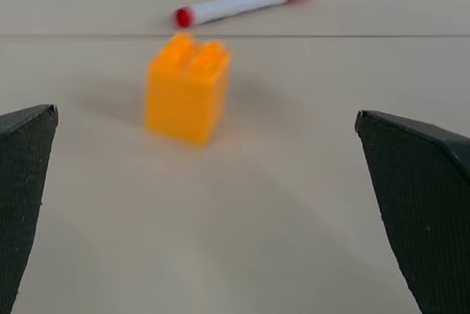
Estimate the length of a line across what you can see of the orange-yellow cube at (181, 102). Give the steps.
Actual size: about 4.8 cm
Edges: (173, 138), (196, 40)
Size in the image = sqrt((196 - 173)^2 + (138 - 40)^2) = 101 px
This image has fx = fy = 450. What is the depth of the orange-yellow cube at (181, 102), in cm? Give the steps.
Depth = focal length * actual size / size in the image = 450 * 4.8 / 101 = 21.4 cm
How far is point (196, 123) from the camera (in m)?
0.204
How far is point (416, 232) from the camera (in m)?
0.078
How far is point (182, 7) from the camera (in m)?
0.303
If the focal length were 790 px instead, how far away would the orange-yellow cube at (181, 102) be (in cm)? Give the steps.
Depth = focal length * actual size / size in the image = 790 * 4.8 / 101 = 37.5 cm
